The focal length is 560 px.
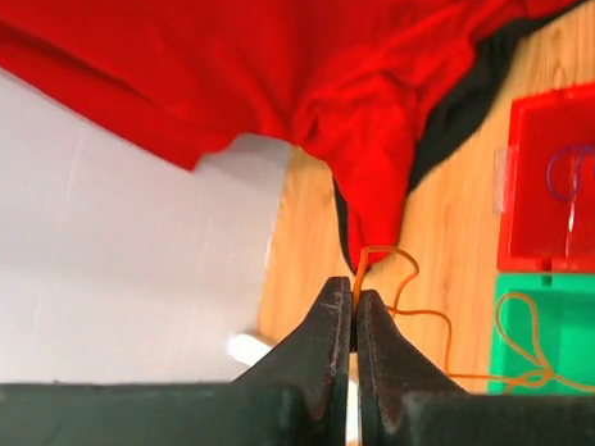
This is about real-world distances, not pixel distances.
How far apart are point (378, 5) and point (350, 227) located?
20.6 centimetres

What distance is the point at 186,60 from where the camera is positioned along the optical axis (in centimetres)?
51.8

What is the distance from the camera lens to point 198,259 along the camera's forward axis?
619mm

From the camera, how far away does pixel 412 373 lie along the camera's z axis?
0.278ft

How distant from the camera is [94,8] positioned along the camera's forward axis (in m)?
0.461

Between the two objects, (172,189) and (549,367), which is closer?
(549,367)

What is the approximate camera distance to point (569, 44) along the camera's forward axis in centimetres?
42.3

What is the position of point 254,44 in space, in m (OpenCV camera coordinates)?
(-0.039, -0.166, 0.522)

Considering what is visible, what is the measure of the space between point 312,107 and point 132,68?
6.71 inches

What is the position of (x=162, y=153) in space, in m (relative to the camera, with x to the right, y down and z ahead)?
(-0.135, -0.071, 0.578)

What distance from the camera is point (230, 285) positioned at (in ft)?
2.111

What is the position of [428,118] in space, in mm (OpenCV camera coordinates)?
(121, -96, 499)

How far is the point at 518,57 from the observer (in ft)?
1.503

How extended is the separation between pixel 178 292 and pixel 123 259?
0.228ft

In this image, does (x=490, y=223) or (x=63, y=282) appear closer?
(x=490, y=223)

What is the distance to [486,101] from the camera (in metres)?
0.463

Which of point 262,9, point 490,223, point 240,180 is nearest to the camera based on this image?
point 490,223

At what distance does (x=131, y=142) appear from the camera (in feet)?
1.869

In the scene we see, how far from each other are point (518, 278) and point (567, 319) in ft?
0.248

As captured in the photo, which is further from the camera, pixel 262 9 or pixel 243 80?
pixel 243 80

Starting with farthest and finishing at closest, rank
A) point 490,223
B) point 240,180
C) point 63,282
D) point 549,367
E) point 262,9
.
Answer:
1. point 240,180
2. point 63,282
3. point 262,9
4. point 490,223
5. point 549,367

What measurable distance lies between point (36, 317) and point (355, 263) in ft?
0.963

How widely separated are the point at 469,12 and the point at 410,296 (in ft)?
0.844
